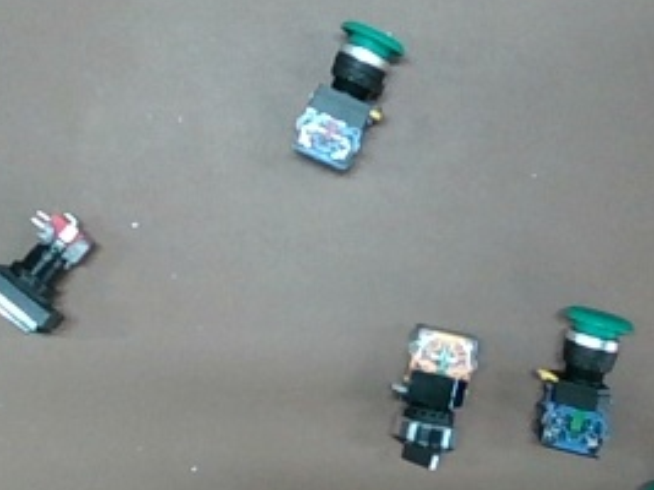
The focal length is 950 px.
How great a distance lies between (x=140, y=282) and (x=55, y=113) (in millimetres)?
109

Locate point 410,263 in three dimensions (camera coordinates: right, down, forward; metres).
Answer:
(0.047, 0.011, 0.541)

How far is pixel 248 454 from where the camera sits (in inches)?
21.47

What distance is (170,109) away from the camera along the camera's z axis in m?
0.544

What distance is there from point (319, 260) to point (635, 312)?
7.16 inches

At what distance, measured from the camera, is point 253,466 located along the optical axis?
21.47 inches

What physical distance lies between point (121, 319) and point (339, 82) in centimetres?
18.4

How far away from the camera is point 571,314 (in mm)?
518

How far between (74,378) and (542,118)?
307 millimetres

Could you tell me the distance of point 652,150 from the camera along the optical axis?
536 mm

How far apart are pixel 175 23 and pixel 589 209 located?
0.259 metres

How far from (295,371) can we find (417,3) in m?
0.221

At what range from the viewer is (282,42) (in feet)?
1.776

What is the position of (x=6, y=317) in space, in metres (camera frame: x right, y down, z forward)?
(-0.186, 0.042, 0.548)

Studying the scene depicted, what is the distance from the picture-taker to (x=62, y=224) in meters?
0.528

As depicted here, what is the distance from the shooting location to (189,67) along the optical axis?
0.543m

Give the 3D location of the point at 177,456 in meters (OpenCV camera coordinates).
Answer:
(-0.086, 0.122, 0.546)

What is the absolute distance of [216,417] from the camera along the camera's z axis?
1.789 ft
